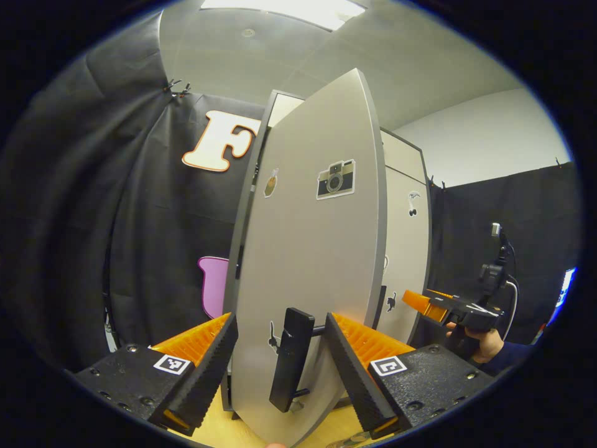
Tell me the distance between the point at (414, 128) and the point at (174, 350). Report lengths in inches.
They're about 91.8 in apart.
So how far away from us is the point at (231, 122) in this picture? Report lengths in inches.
Roughly 22.7 in from the viewpoint.
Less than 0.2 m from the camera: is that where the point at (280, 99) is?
nope
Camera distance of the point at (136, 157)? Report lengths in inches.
Looks like 15.8 in.
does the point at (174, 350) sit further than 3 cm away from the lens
yep
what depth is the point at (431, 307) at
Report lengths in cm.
Close to 21.9 cm.
